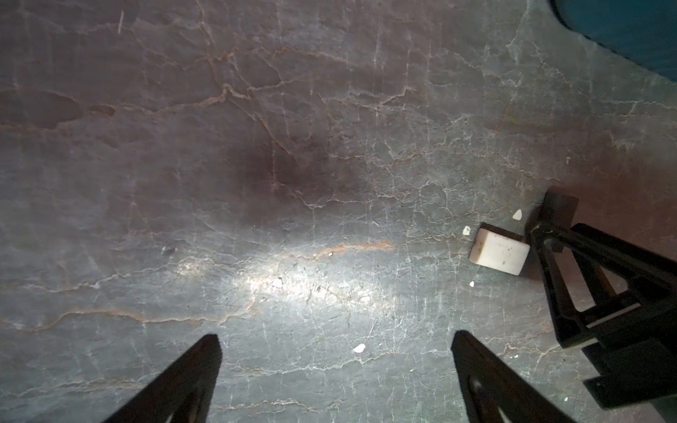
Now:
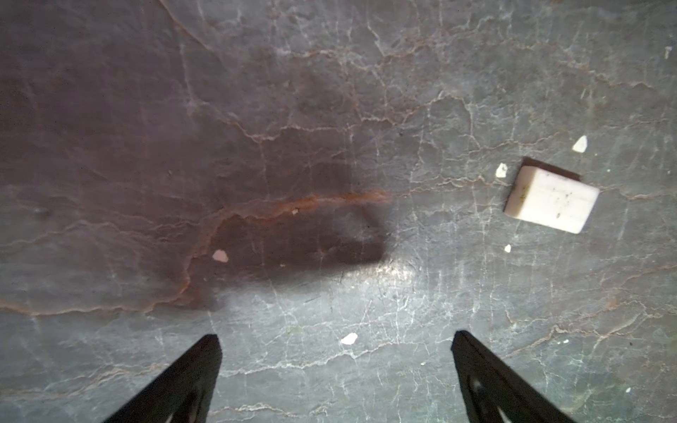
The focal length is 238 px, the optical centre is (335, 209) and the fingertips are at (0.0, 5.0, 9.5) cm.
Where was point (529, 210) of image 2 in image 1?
[484, 259]
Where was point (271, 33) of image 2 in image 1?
[327, 145]
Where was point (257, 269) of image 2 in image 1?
[300, 293]
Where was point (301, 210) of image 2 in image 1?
[334, 253]
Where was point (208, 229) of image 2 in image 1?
[272, 264]
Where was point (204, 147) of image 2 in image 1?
[278, 211]
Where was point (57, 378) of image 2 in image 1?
[149, 371]
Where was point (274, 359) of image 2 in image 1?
[304, 362]
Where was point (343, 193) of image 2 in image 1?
[363, 242]
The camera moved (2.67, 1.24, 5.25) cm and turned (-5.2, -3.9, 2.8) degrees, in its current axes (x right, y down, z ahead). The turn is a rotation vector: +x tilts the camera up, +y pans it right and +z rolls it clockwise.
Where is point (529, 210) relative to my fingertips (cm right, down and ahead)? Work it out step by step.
Same point in image 1: (484, 259)
Lens distortion: small
With the camera's turn undone = (484, 259) rotated by (5.2, 3.9, -2.8) degrees = (507, 231)
Parallax in x = 507 - 529 = -22 px
Pixels from centre = 507 - 335 = 172 px
Depth = (focal length * move right - pixels from centre * move ahead) / parallax = (238 * 2.67 - 172 * 5.25) / (-22) = (635.46 - 903) / (-22) = -267.54 / (-22) = 12.2 cm
Right of the camera = (x - centre x) * depth / focal length = (529 - 335) * 12.2 / 238 = 9.9 cm
Down from the camera = (y - centre y) * depth / focal length = (210 - 209) * 12.2 / 238 = 0.1 cm
Offset = (right, down, depth) - fingertips = (9.9, 0.1, 12.2) - (0.0, 5.0, 9.5) = (9.9, -4.9, 2.7) cm
Would the fingertips close on that exact spot? no
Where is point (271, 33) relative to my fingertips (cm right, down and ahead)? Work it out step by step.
Same point in image 1: (327, 145)
Lens distortion: small
With the camera's turn undone = (327, 145) rotated by (5.2, 3.9, -2.8) degrees = (339, 121)
Parallax in y = 121 - 33 = 88 px
Pixels from centre = 121 - 209 = -88 px
Depth = (focal length * move down - pixels from centre * move ahead) / parallax = (238 * 1.24 - (-88) * 5.25) / 88 = (295.12 - (-462)) / 88 = 757.12 / 88 = 8.6 cm
Right of the camera ~ -2.3 cm
Down from the camera ~ -6.0 cm
Offset = (right, down, depth) - fingertips = (-2.3, -6.0, 8.6) - (0.0, 5.0, 9.5) = (-2.3, -11.0, -0.9) cm
Would the fingertips close on that exact spot? no
